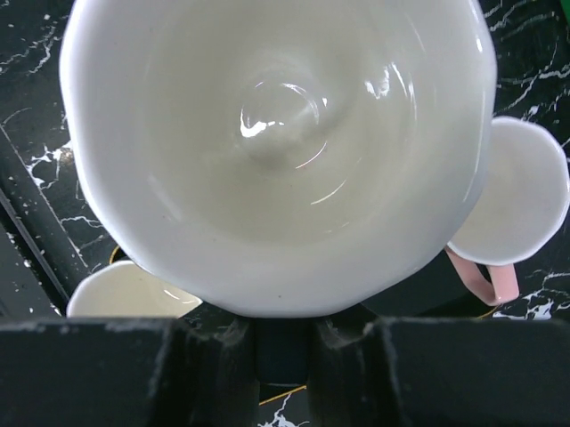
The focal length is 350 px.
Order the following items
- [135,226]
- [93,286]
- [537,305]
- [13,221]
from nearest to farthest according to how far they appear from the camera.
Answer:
[135,226], [93,286], [13,221], [537,305]

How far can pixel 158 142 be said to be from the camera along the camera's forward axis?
8.4cm

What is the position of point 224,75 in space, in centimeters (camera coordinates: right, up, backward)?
(-2.0, 4.4, -10.7)

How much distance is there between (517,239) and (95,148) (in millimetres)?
217

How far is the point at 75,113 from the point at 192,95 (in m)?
0.037

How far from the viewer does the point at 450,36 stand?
77 millimetres

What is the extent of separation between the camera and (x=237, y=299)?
0.080 meters

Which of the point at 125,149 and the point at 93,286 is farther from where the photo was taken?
the point at 93,286

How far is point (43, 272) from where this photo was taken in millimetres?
312

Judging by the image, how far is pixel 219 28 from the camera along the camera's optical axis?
0.093 m

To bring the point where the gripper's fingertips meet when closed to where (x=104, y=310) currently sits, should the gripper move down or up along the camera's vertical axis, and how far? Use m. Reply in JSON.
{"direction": "down", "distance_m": 0.036}

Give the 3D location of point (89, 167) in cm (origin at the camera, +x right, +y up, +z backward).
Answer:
(-3.9, 1.0, -6.9)

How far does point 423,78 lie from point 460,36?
1.2 centimetres

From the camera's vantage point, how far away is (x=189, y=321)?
7.7cm

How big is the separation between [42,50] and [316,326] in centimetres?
33.8

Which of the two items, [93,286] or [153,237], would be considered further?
[93,286]

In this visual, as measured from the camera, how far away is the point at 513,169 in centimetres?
19.5

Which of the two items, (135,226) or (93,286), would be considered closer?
(135,226)

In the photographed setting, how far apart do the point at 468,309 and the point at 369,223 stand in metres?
0.282

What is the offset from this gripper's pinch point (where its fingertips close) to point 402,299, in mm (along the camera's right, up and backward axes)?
(107, -57, -173)

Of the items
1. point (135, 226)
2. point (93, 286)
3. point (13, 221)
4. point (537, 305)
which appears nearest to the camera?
point (135, 226)

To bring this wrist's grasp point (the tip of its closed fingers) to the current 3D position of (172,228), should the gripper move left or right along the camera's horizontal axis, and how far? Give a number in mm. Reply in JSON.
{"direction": "left", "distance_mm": 25}

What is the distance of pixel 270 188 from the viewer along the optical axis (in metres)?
0.112

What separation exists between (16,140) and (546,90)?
0.462 m

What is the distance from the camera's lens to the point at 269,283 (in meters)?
0.081

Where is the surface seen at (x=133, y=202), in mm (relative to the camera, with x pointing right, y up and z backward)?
(-34, 3, -75)

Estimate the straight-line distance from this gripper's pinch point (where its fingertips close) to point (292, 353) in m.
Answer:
0.059
